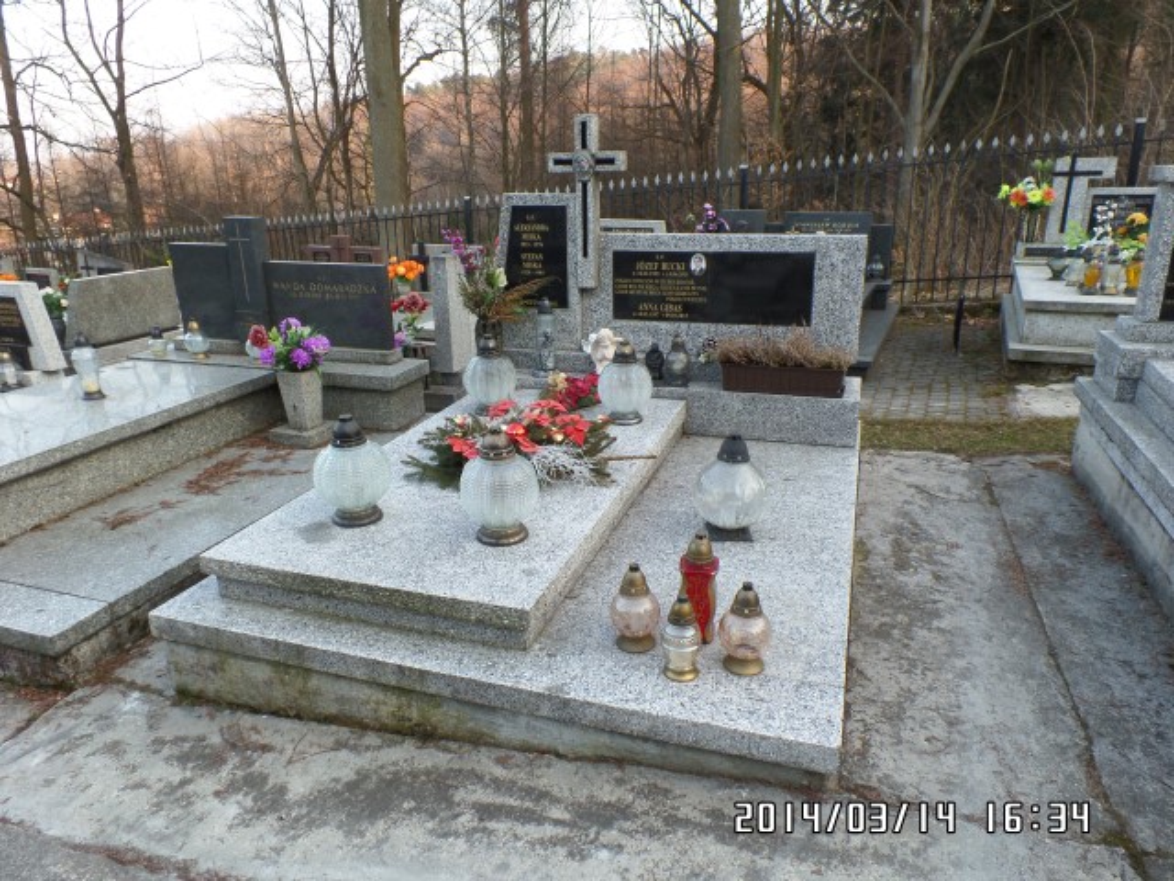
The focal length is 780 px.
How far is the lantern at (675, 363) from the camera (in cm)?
366.3
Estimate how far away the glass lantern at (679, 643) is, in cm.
175.7
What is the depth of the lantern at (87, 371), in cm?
394.6
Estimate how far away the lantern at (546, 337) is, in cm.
387.9
